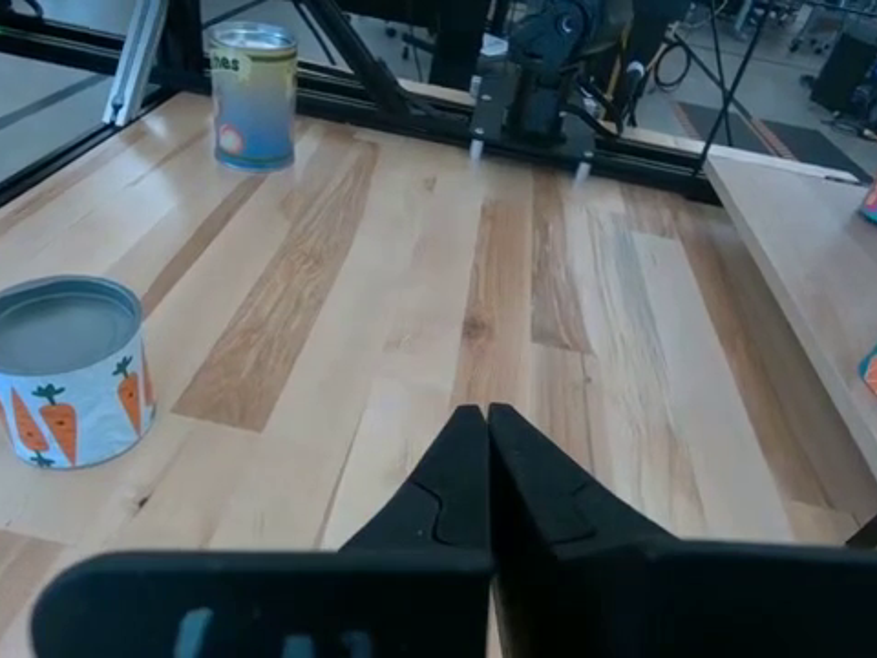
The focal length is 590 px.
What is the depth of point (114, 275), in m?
0.372
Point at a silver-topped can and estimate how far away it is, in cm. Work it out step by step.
Position in the image: (251, 46)
Opposite edges: (212, 96), (295, 96)
Apparent span = 295 - 212 = 83 px
True span: about 6.5 cm
Depth = focal length * true span / apparent span = 590 * 6.5 / 83 = 46.2 cm
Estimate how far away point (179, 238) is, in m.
0.413
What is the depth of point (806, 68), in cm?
466.3
